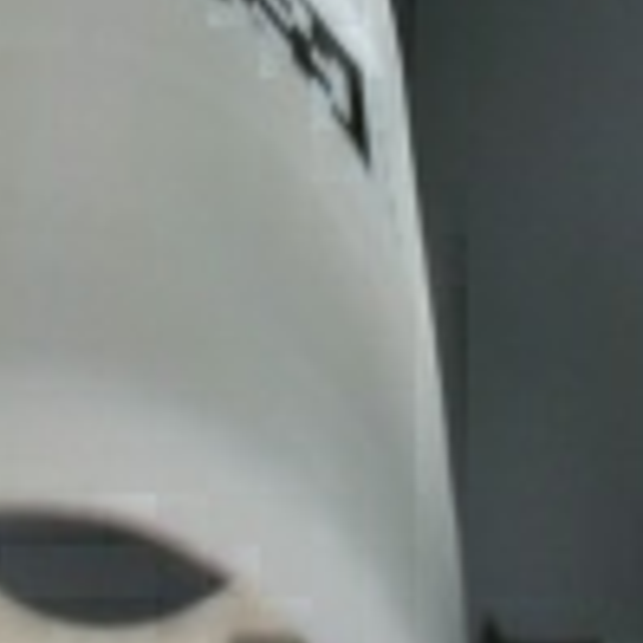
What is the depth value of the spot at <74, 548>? The depth is 19.0cm.
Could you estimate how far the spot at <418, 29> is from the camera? The depth is 17.3cm.
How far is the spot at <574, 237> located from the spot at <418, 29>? Roughly 3.7cm.
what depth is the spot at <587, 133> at It's about 17.9cm away.
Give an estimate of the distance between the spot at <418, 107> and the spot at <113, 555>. They're about 7.2cm apart.
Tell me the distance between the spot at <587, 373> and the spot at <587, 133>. Just about 2.6cm.
